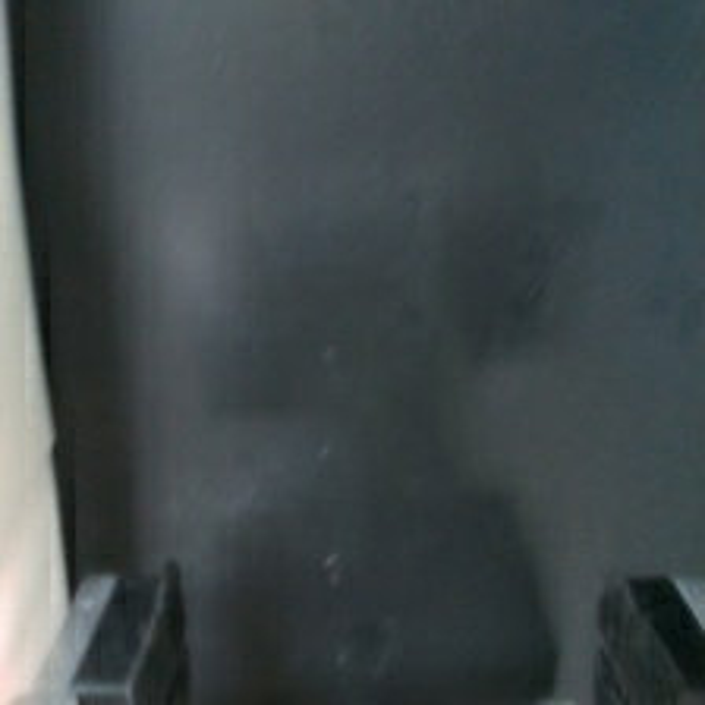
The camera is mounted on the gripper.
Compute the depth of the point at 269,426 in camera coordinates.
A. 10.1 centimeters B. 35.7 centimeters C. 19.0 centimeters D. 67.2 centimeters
A
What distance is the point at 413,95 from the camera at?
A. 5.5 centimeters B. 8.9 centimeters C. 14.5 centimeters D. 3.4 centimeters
B
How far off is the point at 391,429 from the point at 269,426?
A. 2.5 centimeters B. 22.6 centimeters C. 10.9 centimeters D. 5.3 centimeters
A
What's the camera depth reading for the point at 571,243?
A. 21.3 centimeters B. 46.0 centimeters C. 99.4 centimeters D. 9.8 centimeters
D
